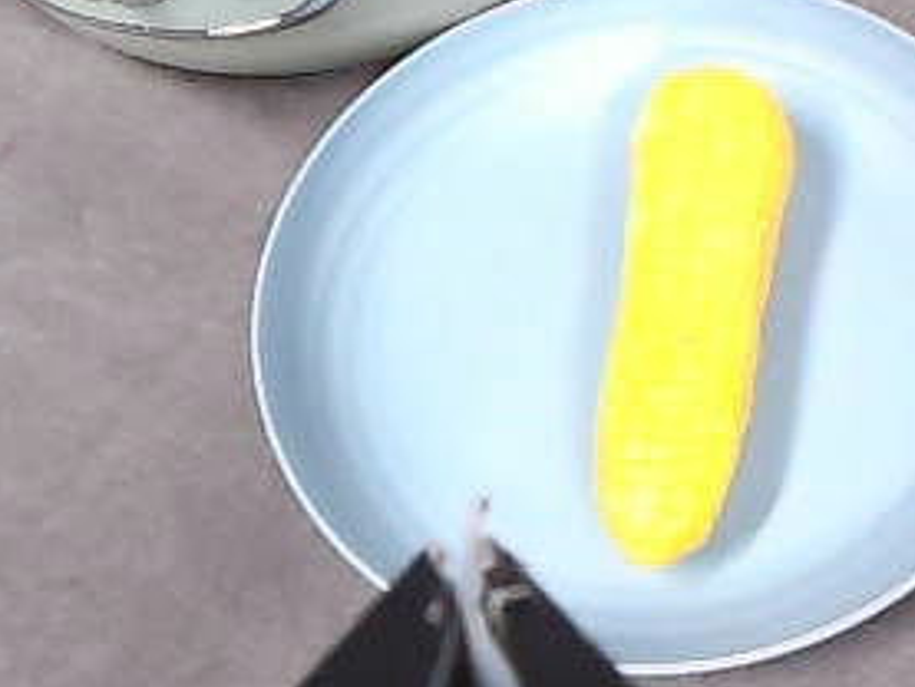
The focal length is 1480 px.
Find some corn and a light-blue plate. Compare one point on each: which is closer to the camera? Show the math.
Corn: pixel (715, 153), depth ≈ 36.7 cm
Light-blue plate: pixel (444, 252), depth ≈ 40.7 cm
Compare the depths: 36.7 < 40.7
Answer: corn
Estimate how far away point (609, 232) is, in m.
0.402
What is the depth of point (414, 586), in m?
0.119
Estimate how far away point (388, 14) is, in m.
0.408
